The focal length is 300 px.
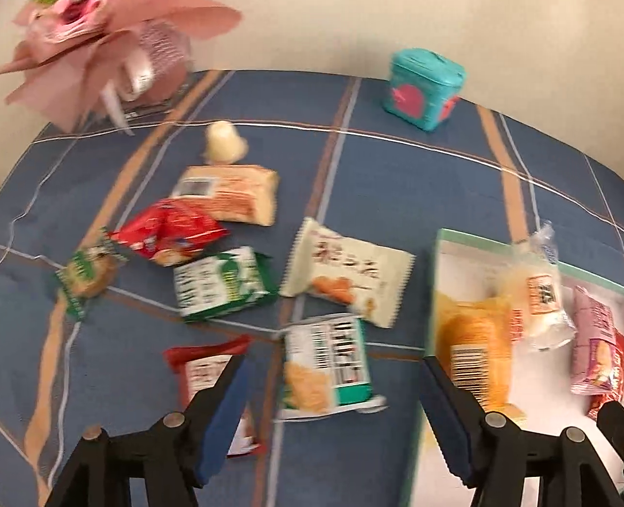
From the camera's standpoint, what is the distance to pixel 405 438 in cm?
17.0

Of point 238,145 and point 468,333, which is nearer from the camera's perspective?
point 468,333

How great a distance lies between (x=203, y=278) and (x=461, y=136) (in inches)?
13.50

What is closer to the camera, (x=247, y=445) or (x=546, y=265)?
(x=247, y=445)

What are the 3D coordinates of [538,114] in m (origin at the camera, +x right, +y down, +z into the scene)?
(0.369, -0.248, 0.354)

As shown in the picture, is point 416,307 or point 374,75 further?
point 374,75

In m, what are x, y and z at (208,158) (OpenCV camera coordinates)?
(-0.112, -0.103, 0.298)

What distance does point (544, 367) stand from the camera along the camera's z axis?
187 mm

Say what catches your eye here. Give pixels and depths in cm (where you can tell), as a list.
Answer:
- red packet (170, 233): 19.3 cm
- green packet (221, 284): 20.2 cm
- pink paper bouquet (105, 24)
- white packet (348, 271): 21.4 cm
- teal tin (423, 89): 28.8 cm

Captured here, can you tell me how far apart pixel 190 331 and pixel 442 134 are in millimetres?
350

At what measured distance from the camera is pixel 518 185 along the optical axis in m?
0.29

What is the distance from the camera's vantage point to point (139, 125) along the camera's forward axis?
1.135 feet

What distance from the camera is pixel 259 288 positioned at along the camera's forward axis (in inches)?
7.93

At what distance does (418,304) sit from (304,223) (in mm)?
116

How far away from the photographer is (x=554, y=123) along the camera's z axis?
1.153 feet

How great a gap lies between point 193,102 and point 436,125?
333 millimetres

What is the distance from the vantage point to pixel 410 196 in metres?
0.27

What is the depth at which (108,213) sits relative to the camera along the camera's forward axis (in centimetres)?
26.8
